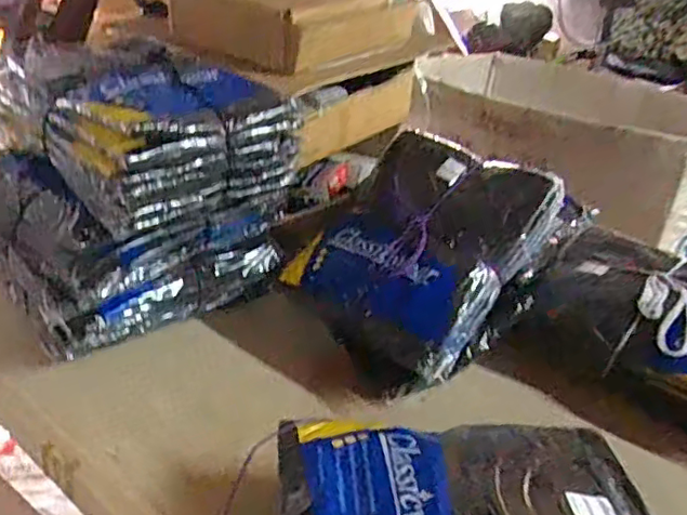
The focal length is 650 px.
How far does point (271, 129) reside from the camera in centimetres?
64.3

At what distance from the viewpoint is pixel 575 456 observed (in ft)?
1.75

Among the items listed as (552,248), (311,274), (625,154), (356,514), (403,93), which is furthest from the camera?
(625,154)

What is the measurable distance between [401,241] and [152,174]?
0.961ft

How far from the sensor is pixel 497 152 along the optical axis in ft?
4.00

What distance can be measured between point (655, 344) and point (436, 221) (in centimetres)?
26.1

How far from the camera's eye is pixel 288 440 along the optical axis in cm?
53.3

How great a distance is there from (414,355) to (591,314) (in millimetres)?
227

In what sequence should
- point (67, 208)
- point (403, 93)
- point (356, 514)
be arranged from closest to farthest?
point (356, 514)
point (67, 208)
point (403, 93)

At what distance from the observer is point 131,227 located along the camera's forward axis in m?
0.57

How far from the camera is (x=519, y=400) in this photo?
716mm

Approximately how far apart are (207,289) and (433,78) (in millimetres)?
715

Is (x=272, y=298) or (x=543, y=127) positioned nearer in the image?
(x=272, y=298)

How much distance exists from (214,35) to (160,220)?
1.118 feet

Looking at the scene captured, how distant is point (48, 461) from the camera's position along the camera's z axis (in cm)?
58.9

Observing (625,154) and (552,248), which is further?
(625,154)

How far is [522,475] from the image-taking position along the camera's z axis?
49.1cm

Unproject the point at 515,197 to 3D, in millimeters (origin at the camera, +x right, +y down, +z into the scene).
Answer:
(190, -66, 727)

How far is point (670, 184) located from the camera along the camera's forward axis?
3.515 feet

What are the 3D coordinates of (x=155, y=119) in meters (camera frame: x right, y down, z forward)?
(-0.162, -0.119, 0.555)

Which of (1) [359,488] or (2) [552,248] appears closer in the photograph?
(1) [359,488]

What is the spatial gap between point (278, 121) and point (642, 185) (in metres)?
0.73

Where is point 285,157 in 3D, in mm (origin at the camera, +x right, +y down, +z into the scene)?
(-61, -105, 680)
